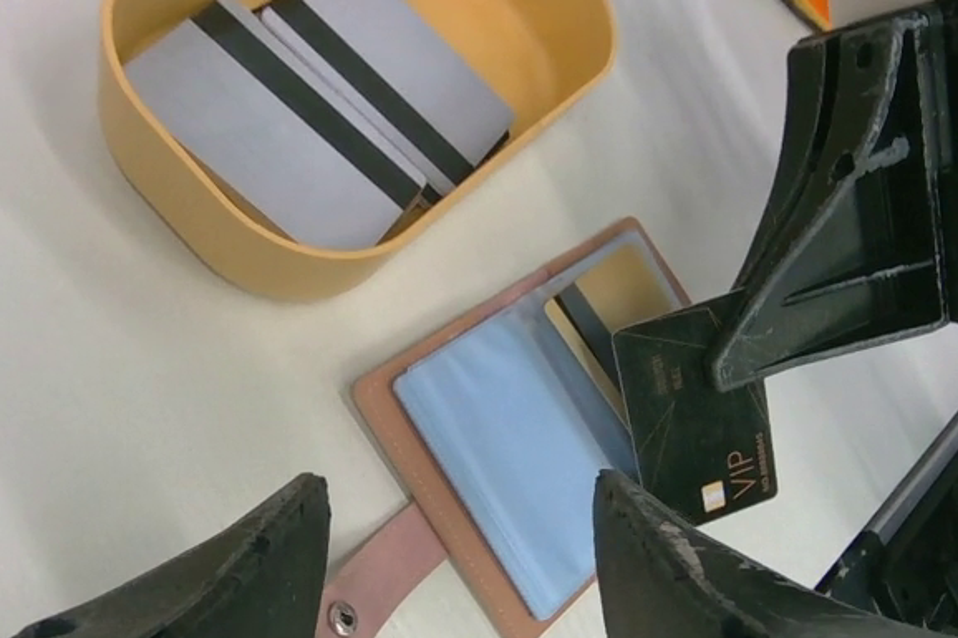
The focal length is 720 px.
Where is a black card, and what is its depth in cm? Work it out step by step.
Pixel: (698, 426)
Edge pixels: (630, 424), (765, 397)
Apparent size = √((765 - 630)² + (424 - 397)²) = 138 px
True size ≈ 5.2 cm
Distance from the camera = focal length · true size / apparent size = 720 · 5.2 / 138 = 27.1 cm
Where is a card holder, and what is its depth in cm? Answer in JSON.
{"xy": [512, 537], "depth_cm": 23.8}
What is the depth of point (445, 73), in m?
0.266
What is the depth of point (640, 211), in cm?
32.1
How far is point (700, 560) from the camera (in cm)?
9.5
